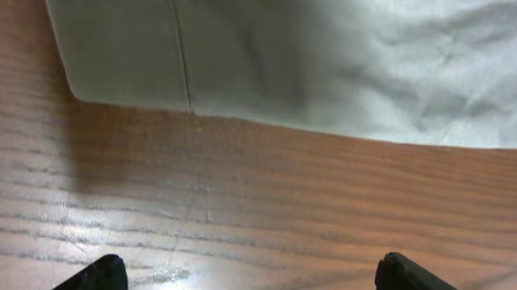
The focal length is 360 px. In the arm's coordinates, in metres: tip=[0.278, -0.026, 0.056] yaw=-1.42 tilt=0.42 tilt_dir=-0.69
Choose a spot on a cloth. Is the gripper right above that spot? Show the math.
Cloth: at (416, 44)
Going straight down, the gripper lands at: (202, 194)
Offset right in the picture ≈ 0.105 m
Offset up in the picture ≈ 0.068 m
Picture right, in the arm's axes = (cos(yaw), sin(yaw)) = (cos(-1.42), sin(-1.42)) = (0.150, -0.989)
Picture up, in the arm's axes = (-sin(yaw), cos(yaw)) = (0.989, 0.150)
Move = offset right · picture right + offset up · picture up = 0.105 · (0.150, -0.989) + 0.068 · (0.989, 0.150) = (0.083, -0.094) m
Target = tip + move = (0.278, -0.026) + (0.083, -0.094) = (0.361, -0.120) m
Length of the move = √(0.083² + (-0.094)²) = 0.125 m
Lined up (within 0.02 m)? 0.125 ≥ 0.02, so no
